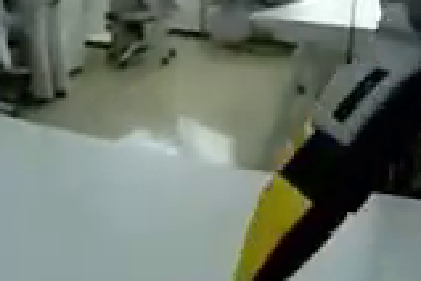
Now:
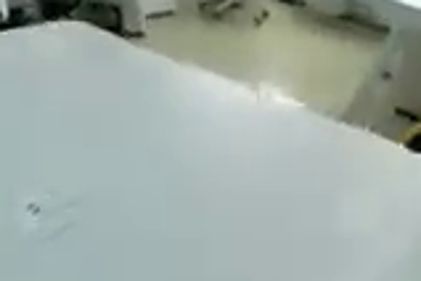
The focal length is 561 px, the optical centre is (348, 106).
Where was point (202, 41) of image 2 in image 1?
[115, 91]
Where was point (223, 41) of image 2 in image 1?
[136, 87]
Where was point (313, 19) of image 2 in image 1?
[220, 48]
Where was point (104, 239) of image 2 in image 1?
out of view
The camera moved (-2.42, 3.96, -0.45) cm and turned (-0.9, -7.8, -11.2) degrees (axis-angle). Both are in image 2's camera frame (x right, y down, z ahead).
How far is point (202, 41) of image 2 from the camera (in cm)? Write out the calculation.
Match in image 1: (115, 91)
Lens distortion: too large to triangulate
Depth by eye ≈ 384.9 cm
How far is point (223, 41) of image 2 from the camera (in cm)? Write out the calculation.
Match in image 1: (136, 87)
Lens distortion: too large to triangulate
Depth by eye ≈ 395.3 cm
